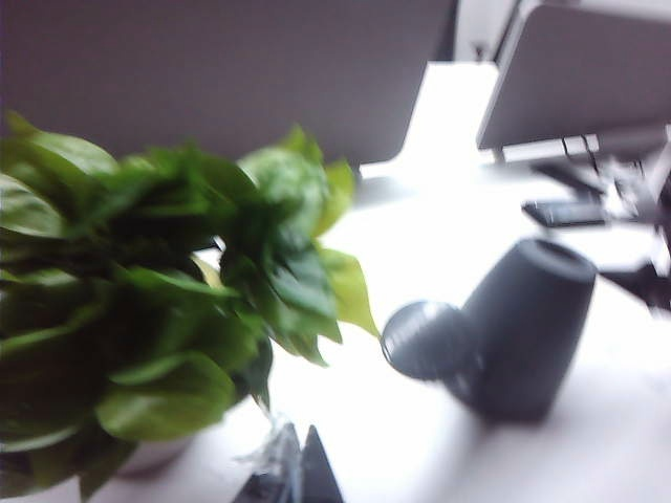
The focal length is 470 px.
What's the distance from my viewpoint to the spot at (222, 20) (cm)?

60.4 cm

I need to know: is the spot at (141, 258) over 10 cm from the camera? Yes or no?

Yes

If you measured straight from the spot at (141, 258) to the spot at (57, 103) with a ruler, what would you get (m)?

0.448 m

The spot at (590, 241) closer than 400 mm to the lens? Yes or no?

No

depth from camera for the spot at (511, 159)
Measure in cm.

109.5 cm

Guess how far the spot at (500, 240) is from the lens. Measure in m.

0.788 m

